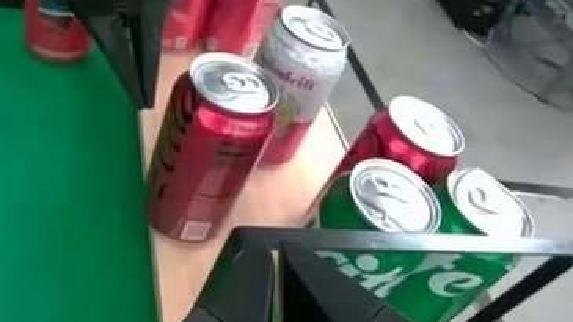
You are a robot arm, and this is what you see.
**If I put my fingers on the right side of the silver-topped can at pixel (303, 49), from the camera's view, are they between the silver-topped can at pixel (303, 49) and the red cola can at pixel (412, 135)?**
Yes

**So that the arms' paths don't cross, which object should the right-hand arm in the image handle, the silver-topped can at pixel (303, 49) or the red cola can at pixel (412, 135)?**
The red cola can

**Sliding a ruler held flat across the picture from its bottom edge upward, which of the red cola can at pixel (412, 135) or the silver-topped can at pixel (303, 49) does the ruler reach first?**
The red cola can

